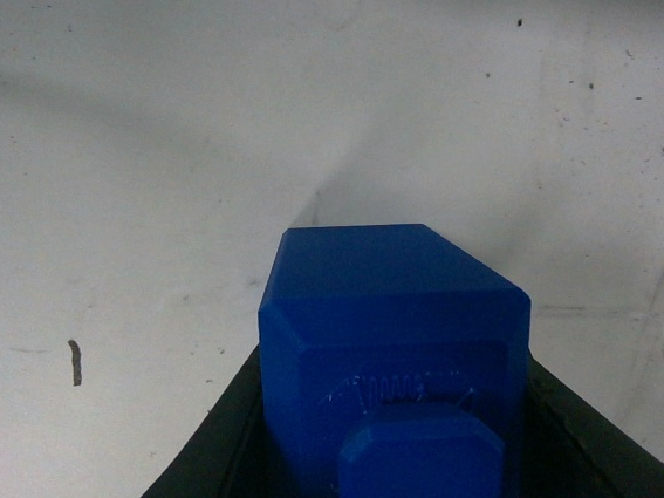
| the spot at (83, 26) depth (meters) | 0.126 |
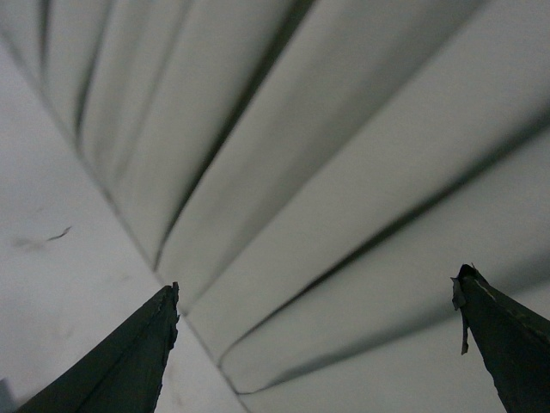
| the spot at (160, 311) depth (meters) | 0.088 |
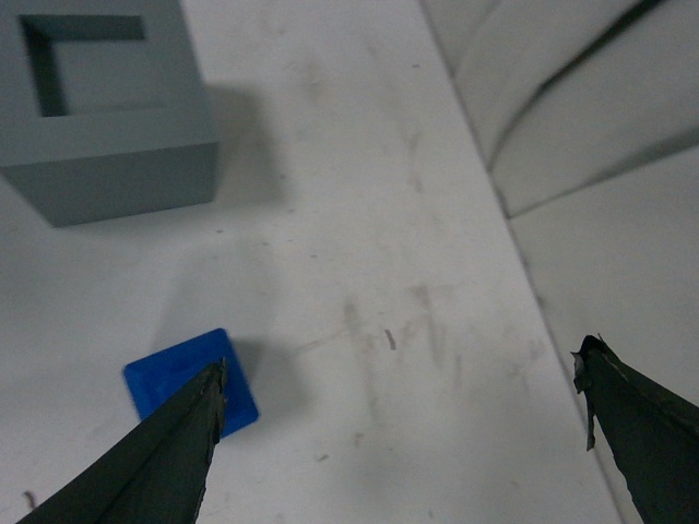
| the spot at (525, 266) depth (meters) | 0.355 |
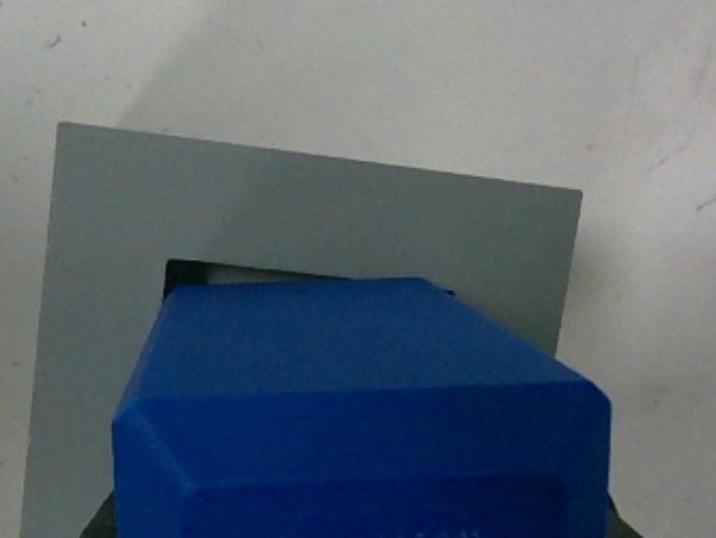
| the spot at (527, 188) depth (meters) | 0.149 |
